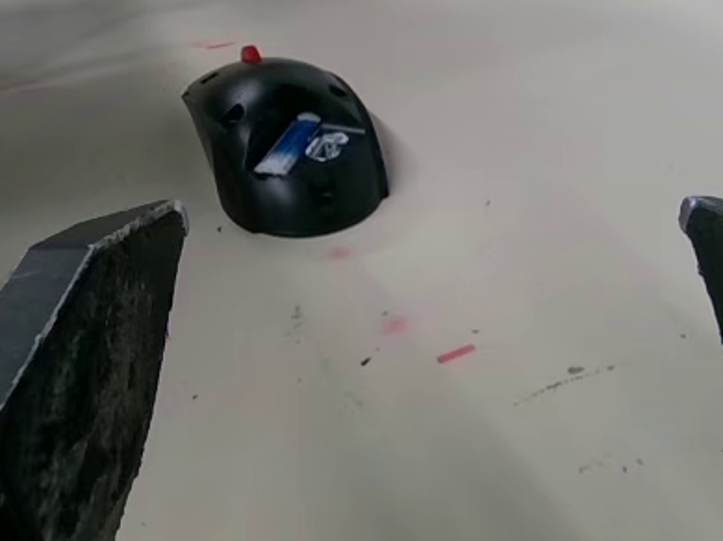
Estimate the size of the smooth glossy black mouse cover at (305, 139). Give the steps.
True span: about 5.7 cm
Edges: (214, 173), (369, 116)
Span in the image = sqrt((369 - 214)^2 + (173 - 116)^2) = 165 px
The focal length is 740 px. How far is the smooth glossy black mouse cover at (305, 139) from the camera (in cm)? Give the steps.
Depth = focal length * true span / span in the image = 740 * 5.7 / 165 = 25.6 cm
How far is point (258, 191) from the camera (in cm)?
24.0
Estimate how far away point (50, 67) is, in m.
0.353
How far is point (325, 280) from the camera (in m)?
0.230
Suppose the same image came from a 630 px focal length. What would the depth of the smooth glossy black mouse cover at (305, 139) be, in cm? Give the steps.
Depth = focal length * true span / span in the image = 630 * 5.7 / 165 = 21.8 cm
